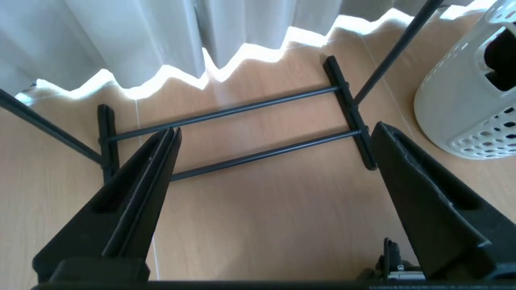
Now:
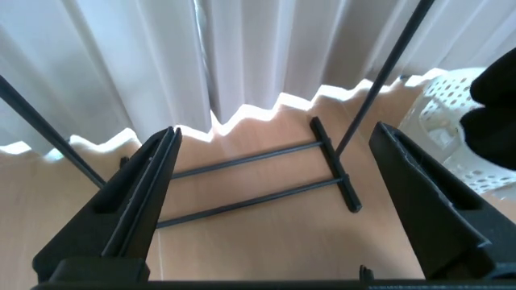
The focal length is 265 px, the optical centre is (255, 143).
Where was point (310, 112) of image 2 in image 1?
[325, 50]
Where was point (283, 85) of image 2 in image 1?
[292, 18]
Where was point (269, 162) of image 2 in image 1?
[274, 110]
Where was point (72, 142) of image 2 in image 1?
[38, 87]
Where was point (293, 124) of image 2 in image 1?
[304, 65]
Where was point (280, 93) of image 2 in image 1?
[289, 28]
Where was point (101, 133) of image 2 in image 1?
[74, 78]
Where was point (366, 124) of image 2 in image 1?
[391, 65]
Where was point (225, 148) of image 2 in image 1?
[222, 94]
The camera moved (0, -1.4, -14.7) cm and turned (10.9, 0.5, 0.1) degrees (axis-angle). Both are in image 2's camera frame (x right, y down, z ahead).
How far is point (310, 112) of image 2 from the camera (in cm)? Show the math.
Same point in image 1: (325, 50)
Lens distortion: small
Without the rotation = (325, 50) rotated by (-10.9, -0.5, -0.1) degrees = (319, 104)
Parallax in x = 319 - 310 = 9 px, too small to triangulate
Depth ~ 113.3 cm
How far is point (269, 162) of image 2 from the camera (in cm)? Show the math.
Same point in image 1: (274, 110)
Lens distortion: small
Without the rotation = (274, 110) rotated by (-10.9, -0.5, -0.1) degrees = (272, 161)
Parallax in x = 272 - 269 = 3 px, too small to triangulate
Depth ~ 99.5 cm
